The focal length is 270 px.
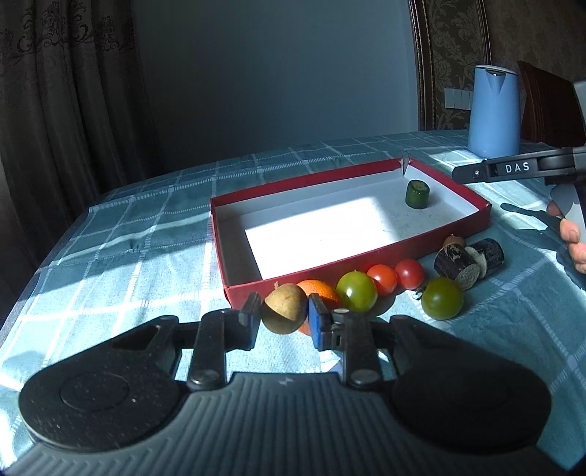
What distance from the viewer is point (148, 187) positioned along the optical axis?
556 millimetres

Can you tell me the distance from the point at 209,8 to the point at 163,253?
1182 millimetres

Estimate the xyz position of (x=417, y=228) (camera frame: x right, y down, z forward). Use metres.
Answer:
(0.158, -0.005, 0.299)

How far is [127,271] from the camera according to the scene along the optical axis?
289mm

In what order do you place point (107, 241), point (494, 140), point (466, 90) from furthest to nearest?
point (466, 90), point (494, 140), point (107, 241)

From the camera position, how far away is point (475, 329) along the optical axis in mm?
163

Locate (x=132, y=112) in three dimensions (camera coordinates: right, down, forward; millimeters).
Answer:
(-687, -538, 1002)

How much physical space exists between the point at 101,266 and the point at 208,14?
3.855ft

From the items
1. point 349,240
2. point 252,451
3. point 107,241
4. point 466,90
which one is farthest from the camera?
point 466,90

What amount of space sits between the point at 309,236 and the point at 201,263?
0.125 m

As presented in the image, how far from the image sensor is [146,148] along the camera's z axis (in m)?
1.158

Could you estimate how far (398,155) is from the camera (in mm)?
532

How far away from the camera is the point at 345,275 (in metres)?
0.213

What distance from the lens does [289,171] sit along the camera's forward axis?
510mm

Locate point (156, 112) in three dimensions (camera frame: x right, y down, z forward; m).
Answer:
(-0.623, -0.581, 1.129)

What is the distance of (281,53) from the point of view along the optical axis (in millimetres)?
985

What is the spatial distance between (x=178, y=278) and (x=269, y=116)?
3.399 feet

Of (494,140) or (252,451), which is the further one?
(494,140)

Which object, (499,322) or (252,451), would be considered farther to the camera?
(499,322)

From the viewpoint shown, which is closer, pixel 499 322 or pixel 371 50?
pixel 499 322

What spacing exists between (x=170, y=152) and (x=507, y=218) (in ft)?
4.438

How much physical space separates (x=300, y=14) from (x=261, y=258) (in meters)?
1.125

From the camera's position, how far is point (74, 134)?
631 mm
